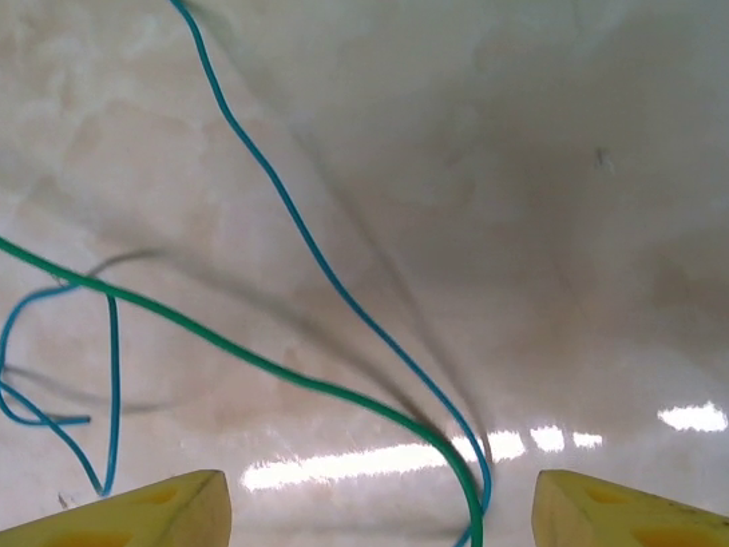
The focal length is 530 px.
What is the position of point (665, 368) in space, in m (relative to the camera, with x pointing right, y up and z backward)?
(0.071, -0.022, -0.120)

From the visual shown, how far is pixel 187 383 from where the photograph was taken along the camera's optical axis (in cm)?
15.6

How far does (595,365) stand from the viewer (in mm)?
124

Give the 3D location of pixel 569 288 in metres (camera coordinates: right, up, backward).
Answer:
(0.049, -0.004, -0.123)

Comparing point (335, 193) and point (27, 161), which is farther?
point (27, 161)

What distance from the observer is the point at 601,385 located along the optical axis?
0.124 m

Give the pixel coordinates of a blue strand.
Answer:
[300,226]

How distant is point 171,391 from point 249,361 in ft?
0.095

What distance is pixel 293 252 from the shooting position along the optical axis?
141 mm

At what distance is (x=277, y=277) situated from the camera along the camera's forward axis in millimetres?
143

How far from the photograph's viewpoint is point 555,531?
0.081 m

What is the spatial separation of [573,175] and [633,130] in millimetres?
16

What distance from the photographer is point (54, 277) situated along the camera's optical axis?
0.164 m

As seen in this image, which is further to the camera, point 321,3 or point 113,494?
point 113,494

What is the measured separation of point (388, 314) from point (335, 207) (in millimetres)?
31

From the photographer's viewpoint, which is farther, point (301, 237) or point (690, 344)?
point (301, 237)

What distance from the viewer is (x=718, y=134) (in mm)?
111

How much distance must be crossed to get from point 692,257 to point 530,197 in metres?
0.038

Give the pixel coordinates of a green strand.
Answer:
(286, 373)
